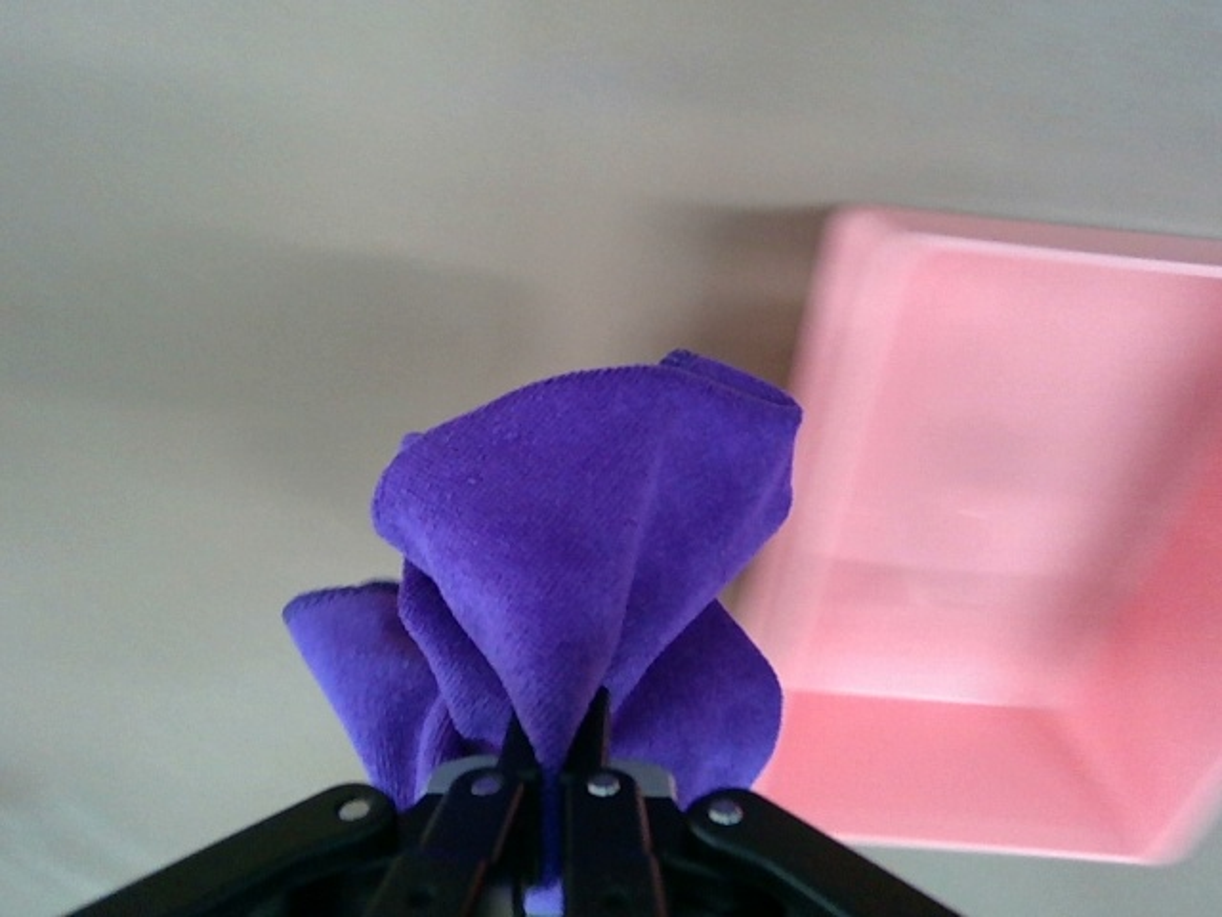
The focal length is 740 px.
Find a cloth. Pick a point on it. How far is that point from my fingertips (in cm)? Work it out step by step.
Where the fingertips would meet: at (567, 730), depth: about 16.4 cm
Cloth: at (569, 524), depth: about 15.0 cm
Ahead = object depth - fingertip depth = 15.0 - 16.4 = -1.4 cm
Right of the fingertips: about 0.2 cm
Down from the fingertips: about -4.7 cm
Distance = sqrt(ahead^2 + right^2 + down^2) = sqrt((-1.4)^2 + 0.2^2 + (-4.7)^2) = 4.9 cm
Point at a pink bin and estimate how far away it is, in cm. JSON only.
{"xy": [982, 606], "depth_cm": 43.7}
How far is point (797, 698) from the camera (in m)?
0.470
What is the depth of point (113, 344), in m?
0.369
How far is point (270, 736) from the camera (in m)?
0.515
